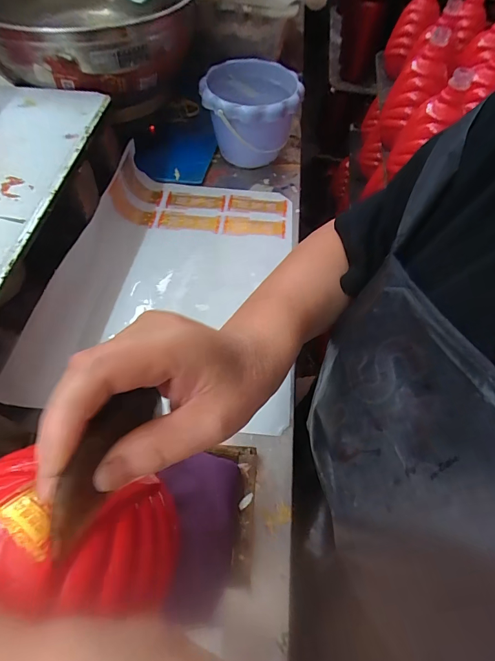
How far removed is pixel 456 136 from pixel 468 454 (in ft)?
0.661

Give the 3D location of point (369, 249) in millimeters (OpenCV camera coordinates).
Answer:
(105, -69, 309)

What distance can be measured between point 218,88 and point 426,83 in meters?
0.335

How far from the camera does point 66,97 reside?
18.90 inches

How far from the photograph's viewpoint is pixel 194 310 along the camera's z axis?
46.1 cm

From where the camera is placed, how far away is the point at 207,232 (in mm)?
549

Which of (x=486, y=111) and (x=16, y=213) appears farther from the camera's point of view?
(x=16, y=213)

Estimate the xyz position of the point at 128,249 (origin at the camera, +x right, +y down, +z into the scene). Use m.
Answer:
(-0.176, -0.120, 0.538)

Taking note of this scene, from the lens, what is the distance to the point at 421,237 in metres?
0.239

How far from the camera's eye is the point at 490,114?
0.226 m

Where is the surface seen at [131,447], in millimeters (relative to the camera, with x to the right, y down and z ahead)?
(-53, 53, 165)

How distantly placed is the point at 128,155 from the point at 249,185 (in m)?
0.197

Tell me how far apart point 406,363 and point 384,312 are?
0.127 feet

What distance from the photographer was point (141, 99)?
0.579 m

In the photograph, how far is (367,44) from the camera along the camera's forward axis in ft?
3.358

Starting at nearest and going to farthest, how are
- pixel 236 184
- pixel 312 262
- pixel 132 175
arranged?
pixel 312 262
pixel 132 175
pixel 236 184

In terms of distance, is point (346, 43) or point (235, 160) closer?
point (235, 160)

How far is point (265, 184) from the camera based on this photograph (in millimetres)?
622

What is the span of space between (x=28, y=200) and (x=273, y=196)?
366 millimetres

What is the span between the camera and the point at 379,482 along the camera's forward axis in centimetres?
22.0

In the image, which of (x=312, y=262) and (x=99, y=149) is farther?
(x=99, y=149)

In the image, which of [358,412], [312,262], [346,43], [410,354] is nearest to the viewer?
[410,354]

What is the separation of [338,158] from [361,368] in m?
1.327
